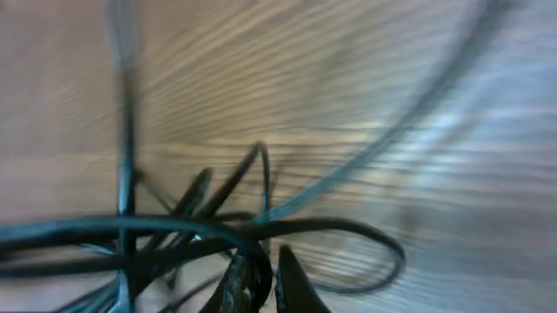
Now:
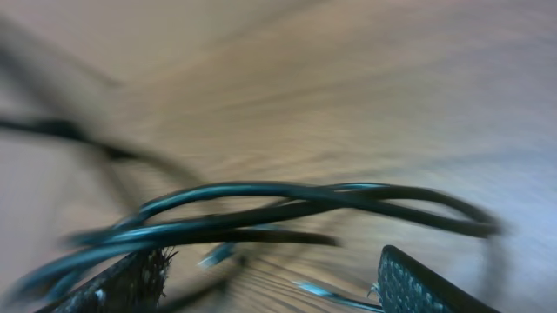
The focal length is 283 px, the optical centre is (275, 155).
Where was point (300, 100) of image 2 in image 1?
out of view
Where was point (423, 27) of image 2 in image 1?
out of view
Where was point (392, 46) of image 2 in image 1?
out of view
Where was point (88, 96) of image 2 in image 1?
out of view
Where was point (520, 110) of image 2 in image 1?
out of view
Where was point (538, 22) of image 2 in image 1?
out of view
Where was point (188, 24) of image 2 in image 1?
out of view
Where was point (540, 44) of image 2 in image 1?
out of view
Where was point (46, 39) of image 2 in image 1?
out of view
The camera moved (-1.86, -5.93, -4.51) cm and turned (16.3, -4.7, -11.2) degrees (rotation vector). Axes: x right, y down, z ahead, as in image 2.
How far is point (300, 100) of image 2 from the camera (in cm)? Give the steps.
Same point in image 1: out of view, so can't triangulate
Depth by eye ≈ 35.5 cm
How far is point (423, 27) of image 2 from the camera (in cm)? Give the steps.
Same point in image 1: out of view, so can't triangulate
Depth by eye ≈ 28.9 cm
